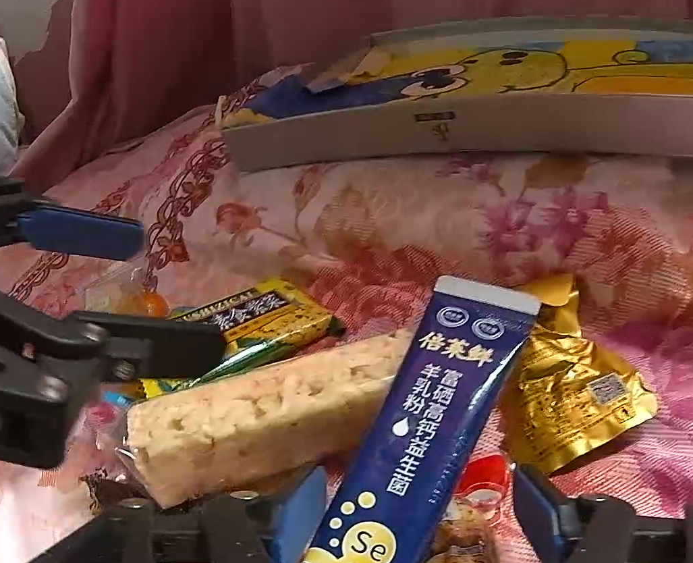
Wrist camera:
What's the distance to pixel (319, 437) from the camera position?
~188 millimetres

Estimate the camera's range to pixel (550, 200).
~234 millimetres

distance from camera to pixel (467, 180)?
~266 millimetres

Determine the distance from pixel (504, 456) to pixel (623, 395).
~54 millimetres

